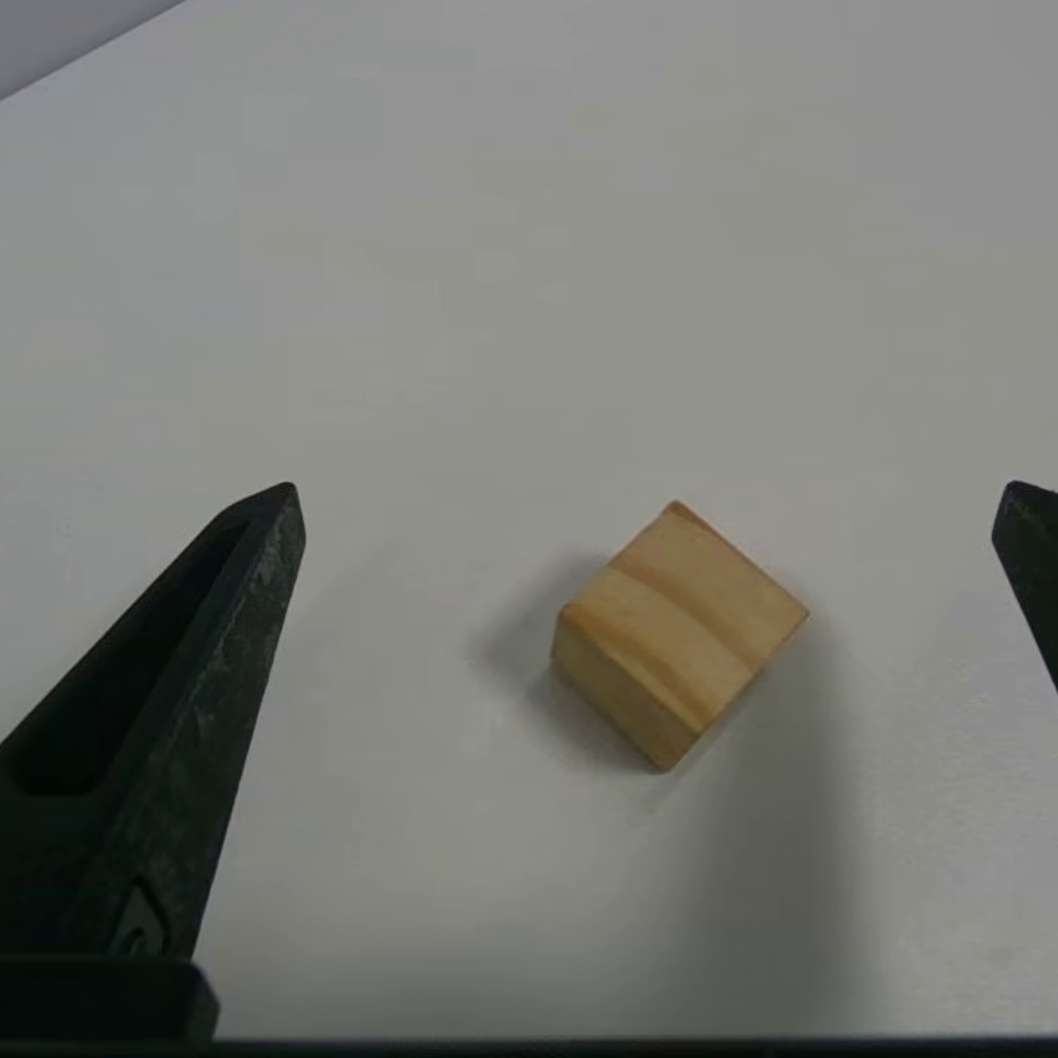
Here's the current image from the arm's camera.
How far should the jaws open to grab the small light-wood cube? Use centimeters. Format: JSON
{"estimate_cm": 3.1}
